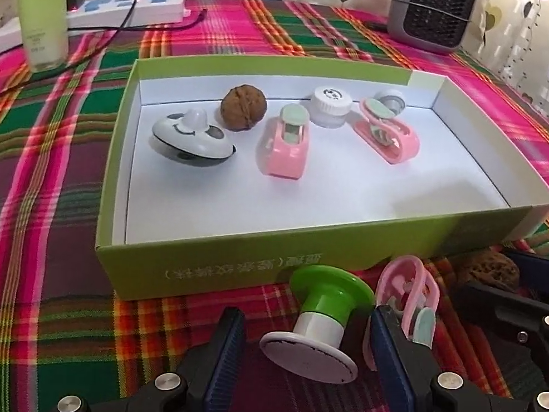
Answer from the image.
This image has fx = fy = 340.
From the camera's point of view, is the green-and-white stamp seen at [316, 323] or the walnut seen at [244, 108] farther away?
the walnut
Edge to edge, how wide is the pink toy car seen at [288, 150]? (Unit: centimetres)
approx. 1.8 centimetres
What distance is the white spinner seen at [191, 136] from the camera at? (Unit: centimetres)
approx. 15.7 centimetres
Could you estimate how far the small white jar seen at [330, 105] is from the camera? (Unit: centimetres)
approx. 20.7 centimetres
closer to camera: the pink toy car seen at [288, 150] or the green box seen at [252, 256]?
the green box
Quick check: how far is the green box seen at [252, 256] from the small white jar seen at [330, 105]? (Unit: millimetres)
approx. 128 millimetres
